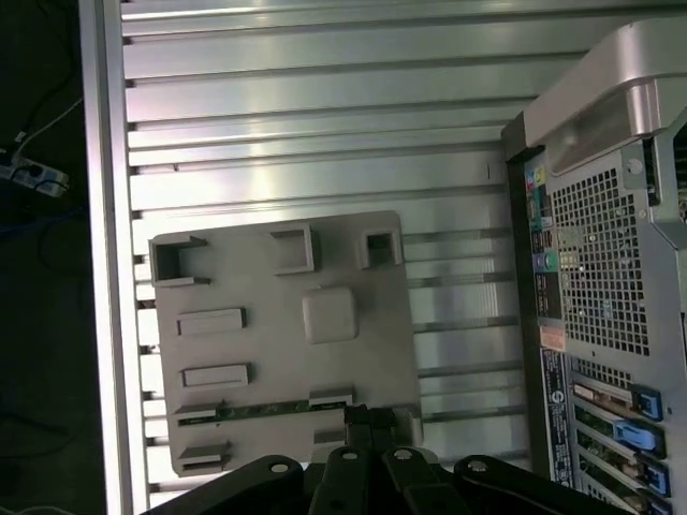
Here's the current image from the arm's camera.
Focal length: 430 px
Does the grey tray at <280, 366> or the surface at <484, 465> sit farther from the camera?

The grey tray at <280, 366>.

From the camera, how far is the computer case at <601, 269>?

27.0 cm.

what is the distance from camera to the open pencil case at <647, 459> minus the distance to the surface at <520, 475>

Can't see any open pencil case.

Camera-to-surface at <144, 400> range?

37.0 cm.

